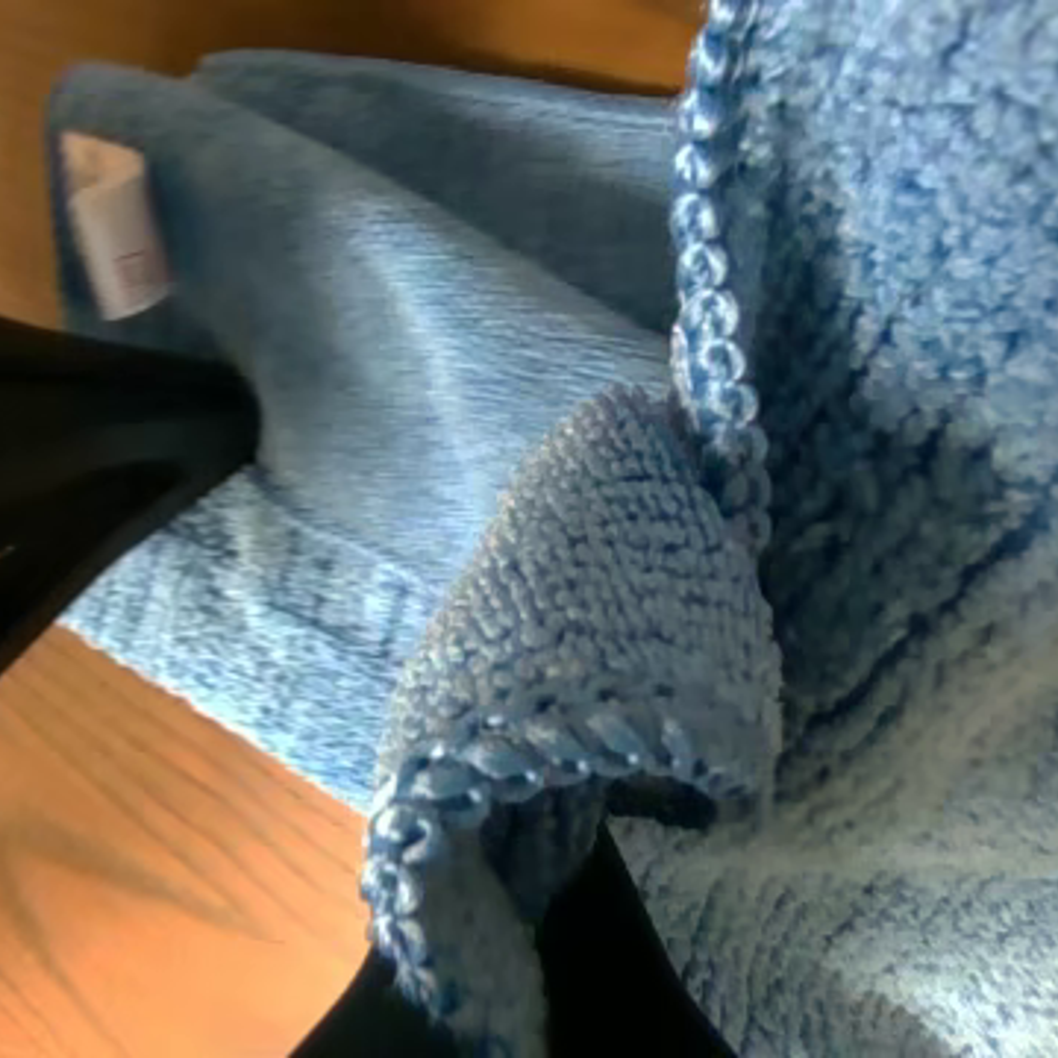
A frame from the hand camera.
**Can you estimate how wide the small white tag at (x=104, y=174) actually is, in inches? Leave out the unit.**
0.4

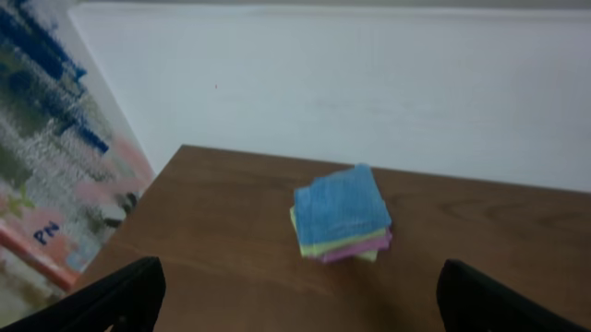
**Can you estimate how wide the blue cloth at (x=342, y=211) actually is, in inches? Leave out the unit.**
6.2

